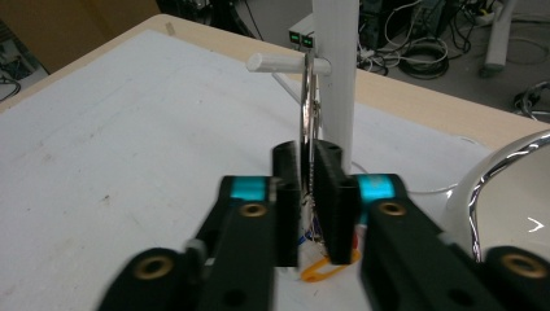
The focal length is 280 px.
Between the point at 510,33 and the orange tag @ 321,268, the one that comes first in depth is the orange tag @ 321,268.
Between the point at 348,179 and the point at 362,29, the one that comes first in depth is the point at 348,179.
Between the point at 327,100 and the point at 125,195, the one that comes first in depth is the point at 327,100.
The point at 57,237 appears at a camera distance of two hundred sixty-four millimetres.
The point at 251,123 has a depth from the camera of three hundred twenty millimetres.
The estimated distance from the point at 348,179 to the point at 510,33 is one thousand eight hundred thirty-five millimetres.
